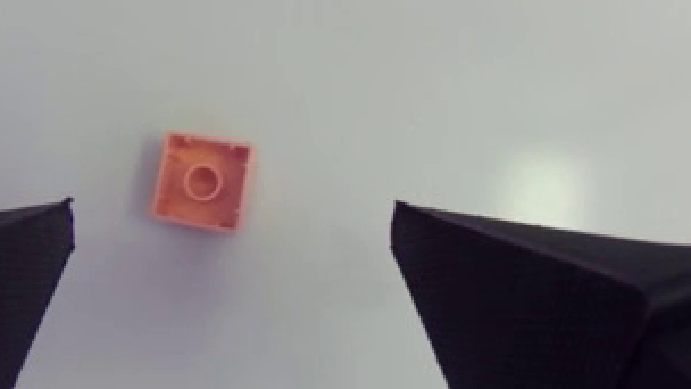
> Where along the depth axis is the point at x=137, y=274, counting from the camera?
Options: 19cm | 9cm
19cm
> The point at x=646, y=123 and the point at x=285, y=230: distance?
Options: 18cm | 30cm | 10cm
18cm
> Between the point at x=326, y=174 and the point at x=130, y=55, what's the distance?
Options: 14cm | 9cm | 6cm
9cm
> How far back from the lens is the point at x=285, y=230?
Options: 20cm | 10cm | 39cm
20cm
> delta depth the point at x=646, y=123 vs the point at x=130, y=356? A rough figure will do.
3cm
